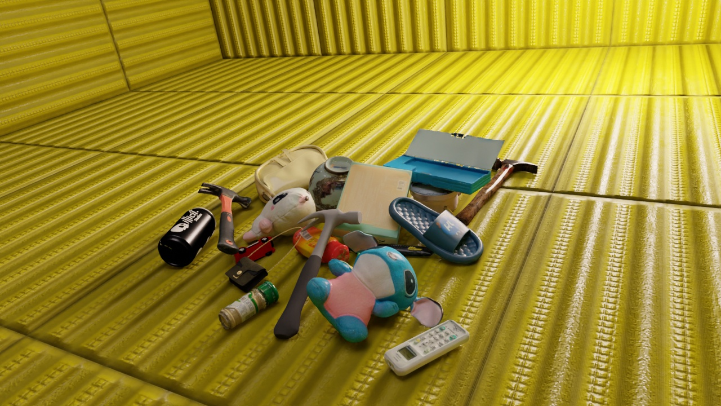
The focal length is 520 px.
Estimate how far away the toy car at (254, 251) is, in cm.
109.8
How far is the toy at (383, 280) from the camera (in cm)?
86.8
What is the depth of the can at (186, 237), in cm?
115.3
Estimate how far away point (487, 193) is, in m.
1.207
